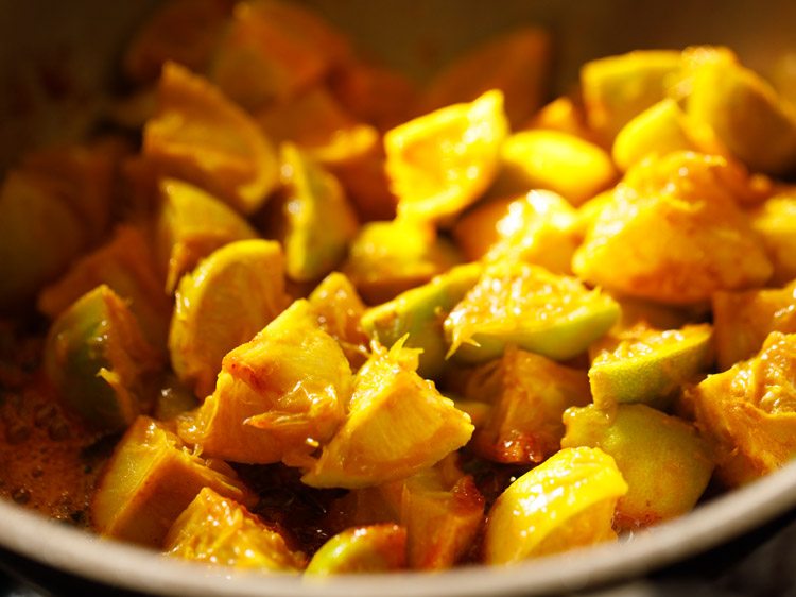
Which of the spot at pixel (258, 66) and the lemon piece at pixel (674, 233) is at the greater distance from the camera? The spot at pixel (258, 66).
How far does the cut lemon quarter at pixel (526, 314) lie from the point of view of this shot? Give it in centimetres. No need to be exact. ~27 cm.
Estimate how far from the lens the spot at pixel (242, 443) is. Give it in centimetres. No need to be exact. ~25 cm.
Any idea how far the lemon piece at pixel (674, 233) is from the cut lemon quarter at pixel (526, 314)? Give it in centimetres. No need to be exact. ~3 cm.
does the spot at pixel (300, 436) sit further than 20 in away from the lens No.
